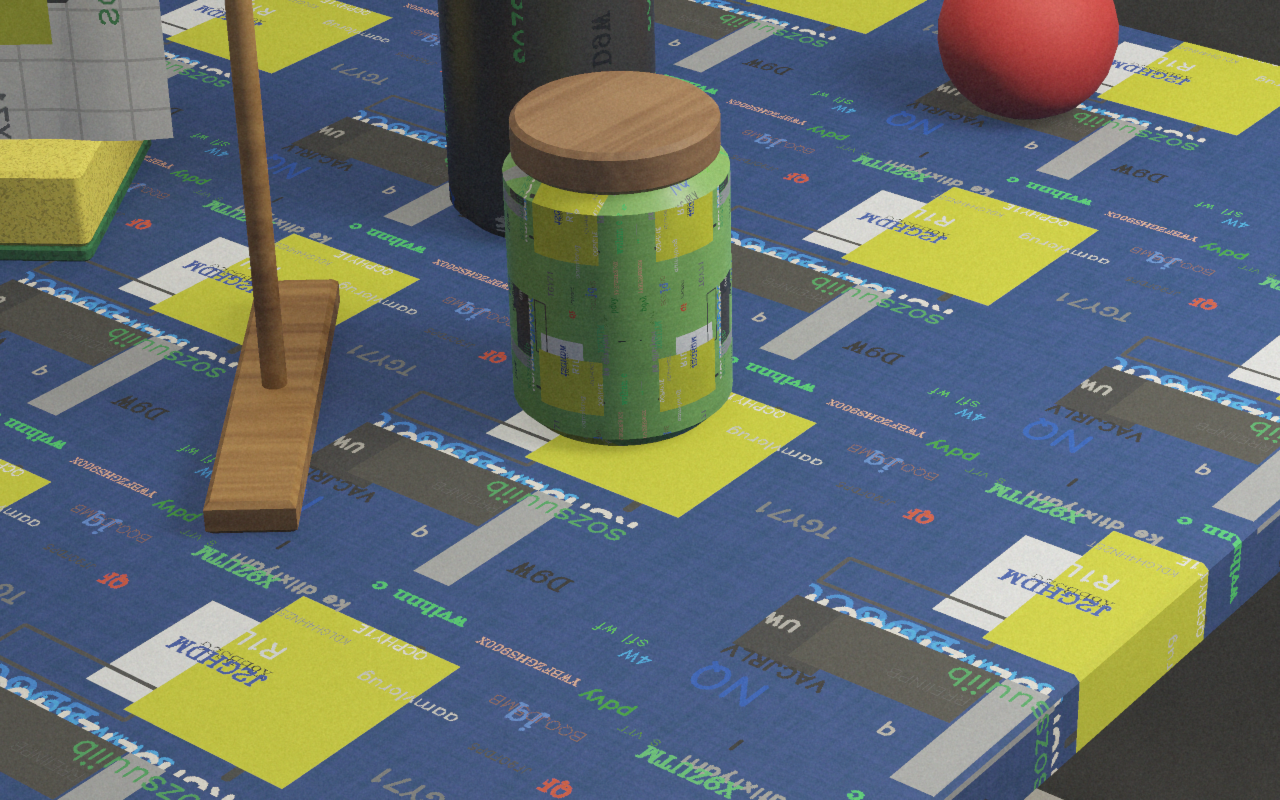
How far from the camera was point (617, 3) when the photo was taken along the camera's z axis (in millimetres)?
1137

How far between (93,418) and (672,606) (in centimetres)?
23.6

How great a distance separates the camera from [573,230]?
39.41 inches

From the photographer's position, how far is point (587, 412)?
103.3cm

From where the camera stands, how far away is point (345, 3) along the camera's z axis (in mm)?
1397

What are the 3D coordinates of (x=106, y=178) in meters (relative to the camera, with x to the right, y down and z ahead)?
(-0.207, -0.086, 1.196)

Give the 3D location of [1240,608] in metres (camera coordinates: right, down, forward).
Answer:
(0.354, 0.123, 1.821)

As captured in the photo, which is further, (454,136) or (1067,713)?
(454,136)

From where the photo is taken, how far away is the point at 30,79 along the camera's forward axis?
3.258 ft

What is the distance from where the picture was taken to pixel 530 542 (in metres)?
0.993

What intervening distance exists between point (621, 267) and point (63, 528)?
201 millimetres

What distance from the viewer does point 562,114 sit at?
3.337 feet

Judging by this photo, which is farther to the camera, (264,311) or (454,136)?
(454,136)

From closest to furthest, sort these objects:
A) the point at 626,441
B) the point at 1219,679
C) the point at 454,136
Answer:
the point at 626,441 → the point at 454,136 → the point at 1219,679

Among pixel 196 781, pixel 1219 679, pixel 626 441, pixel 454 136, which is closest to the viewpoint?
pixel 196 781

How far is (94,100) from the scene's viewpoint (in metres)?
0.994

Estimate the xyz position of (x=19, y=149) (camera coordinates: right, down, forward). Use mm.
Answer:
(-237, -96, 1178)

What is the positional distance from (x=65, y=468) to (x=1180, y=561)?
371mm

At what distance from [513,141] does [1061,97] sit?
1.026 feet

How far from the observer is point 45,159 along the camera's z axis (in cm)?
116.9

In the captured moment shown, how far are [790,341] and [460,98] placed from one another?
0.163 meters

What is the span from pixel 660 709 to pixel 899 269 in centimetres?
29.5
